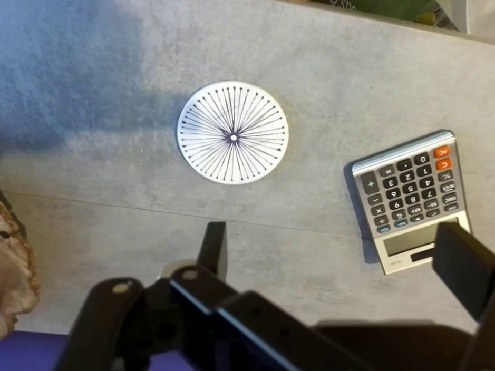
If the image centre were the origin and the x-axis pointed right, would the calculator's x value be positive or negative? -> Positive
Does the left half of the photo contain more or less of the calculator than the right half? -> Less
